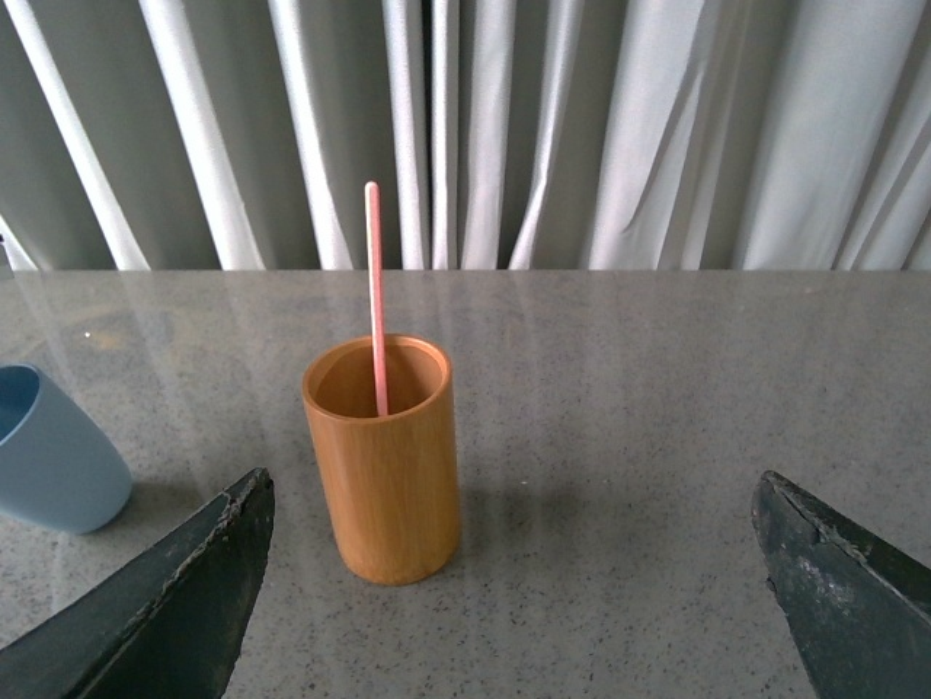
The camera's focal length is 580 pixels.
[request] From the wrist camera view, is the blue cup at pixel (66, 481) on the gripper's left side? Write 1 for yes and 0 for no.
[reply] 1
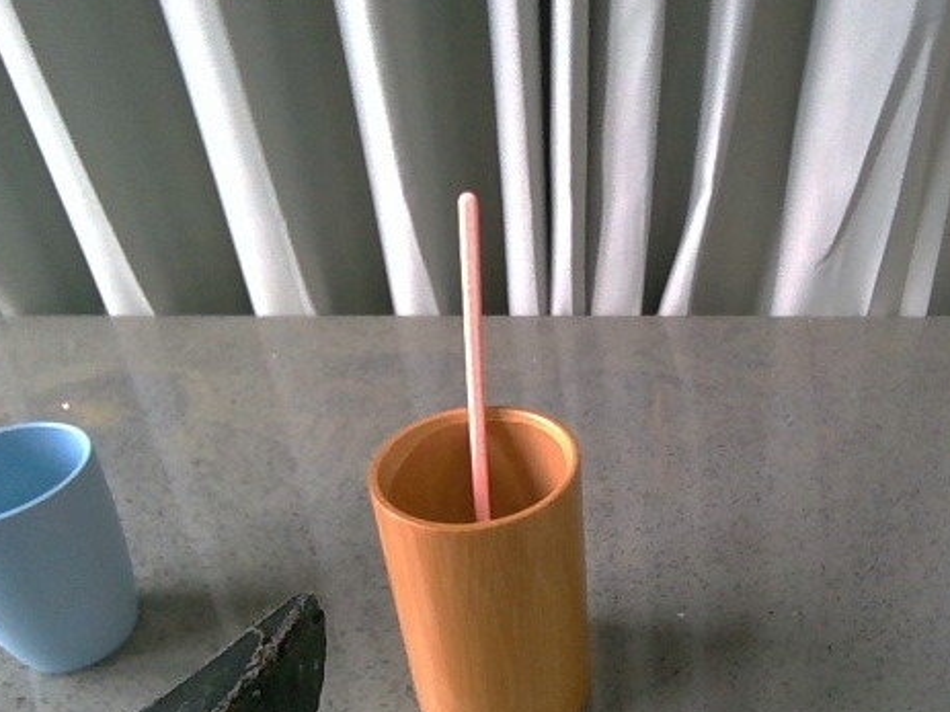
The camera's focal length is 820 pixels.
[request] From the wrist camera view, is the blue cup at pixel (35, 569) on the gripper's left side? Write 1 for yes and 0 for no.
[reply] 1
